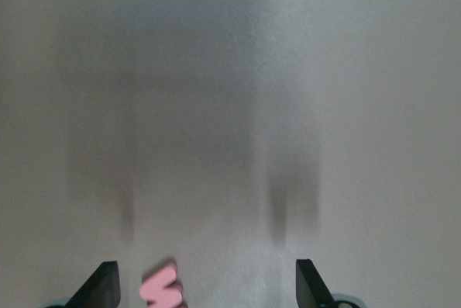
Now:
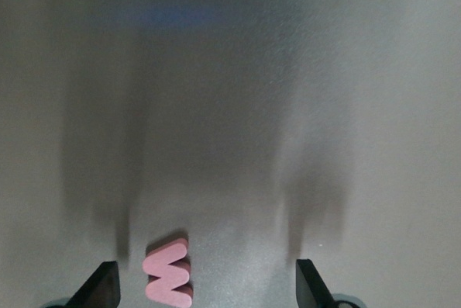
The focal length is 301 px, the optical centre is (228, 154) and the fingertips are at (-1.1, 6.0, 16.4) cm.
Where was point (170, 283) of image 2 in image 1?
[166, 306]
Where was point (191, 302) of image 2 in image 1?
out of view
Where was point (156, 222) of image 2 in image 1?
[148, 251]
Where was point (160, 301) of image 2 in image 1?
out of view
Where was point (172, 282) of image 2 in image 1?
[167, 304]
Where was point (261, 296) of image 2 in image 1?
[252, 303]
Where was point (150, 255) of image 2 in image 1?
[146, 283]
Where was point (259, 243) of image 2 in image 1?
[247, 246]
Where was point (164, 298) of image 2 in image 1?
out of view
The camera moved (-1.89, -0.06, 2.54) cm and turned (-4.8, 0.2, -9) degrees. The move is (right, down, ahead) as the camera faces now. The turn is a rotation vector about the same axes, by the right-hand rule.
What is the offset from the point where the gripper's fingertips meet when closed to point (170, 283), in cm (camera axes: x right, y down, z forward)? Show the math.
Match in image 1: (166, 306)
Lens distortion: small
Corrected for the turn = (166, 306) rotated by (4.8, -0.2, 9) degrees = (147, 265)
Shift in x = 147 - 170 = -23 px
Pixels from centre = 147 - 228 = -81 px
Depth = (focal length * move right - pixels from centre * move ahead) / shift = (301 * (-1.89) - (-81) * 2.54) / (-23) = (-568.89 - (-205.74)) / (-23) = -363.15 / (-23) = 15.8 cm
Right of the camera = (x - centre x) * depth / focal length = (170 - 228) * 15.8 / 301 = -3.0 cm
Down from the camera = (y - centre y) * depth / focal length = (283 - 154) * 15.8 / 301 = 6.8 cm
Offset = (right, down, depth) - fingertips = (-3.0, 6.8, 15.8) - (-1.1, 6.0, 16.4) = (-1.9, 0.8, -0.6) cm
If I closed now, would that point be between the fingertips? yes
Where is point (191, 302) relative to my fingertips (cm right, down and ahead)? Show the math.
Match in image 1: out of view, so can't triangulate
Estimated depth ~ 15.9 cm
Right of the camera = (x - centre x) * depth / focal length = (191 - 228) * 15.9 / 301 = -2.0 cm
Down from the camera = (y - centre y) * depth / focal length = (302 - 154) * 15.9 / 301 = 7.8 cm
Offset = (right, down, depth) - fingertips = (-2.0, 7.8, 15.9) - (-1.1, 6.0, 16.4) = (-0.9, 1.8, -0.5) cm
If I closed now, would that point be between the fingertips? maybe
